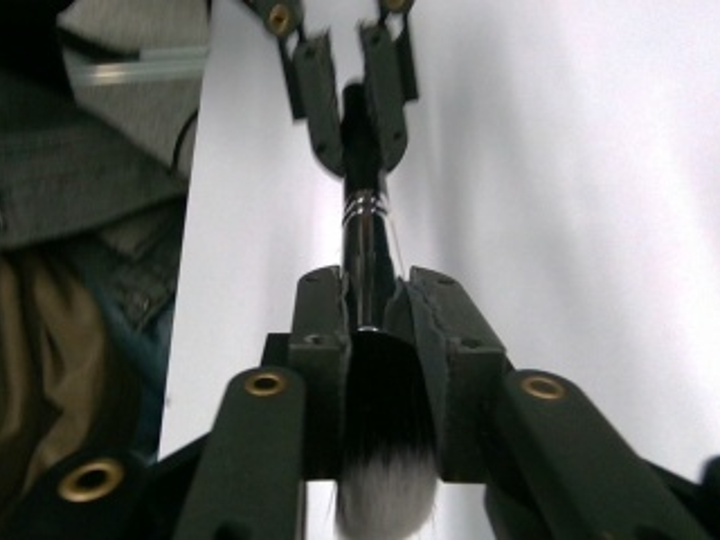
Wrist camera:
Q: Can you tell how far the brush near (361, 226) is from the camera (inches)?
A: 4.6in
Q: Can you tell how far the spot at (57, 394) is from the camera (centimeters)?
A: 26.6cm
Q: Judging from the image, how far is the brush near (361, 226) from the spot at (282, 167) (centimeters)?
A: 14.7cm
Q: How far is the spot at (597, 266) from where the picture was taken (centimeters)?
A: 22.3cm
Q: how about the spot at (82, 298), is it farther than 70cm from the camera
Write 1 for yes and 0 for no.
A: 0
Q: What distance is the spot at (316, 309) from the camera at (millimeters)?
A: 86mm
